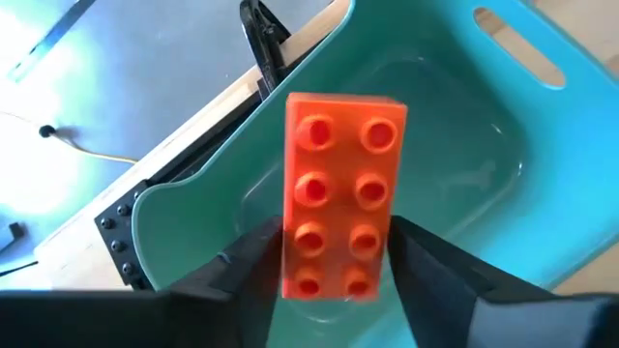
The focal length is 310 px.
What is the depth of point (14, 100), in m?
1.550
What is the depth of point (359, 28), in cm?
17.1
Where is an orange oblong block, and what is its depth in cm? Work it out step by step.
Pixel: (344, 197)
Edge pixels: (285, 195), (392, 198)
Apparent size = sqrt((392 - 285)**2 + (198 - 195)**2) = 107 px
Physical size ~ 3.2 cm
Distance from the camera = focal length * physical size / apparent size = 310 * 3.2 / 107 = 9.3 cm
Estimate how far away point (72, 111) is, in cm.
143.1
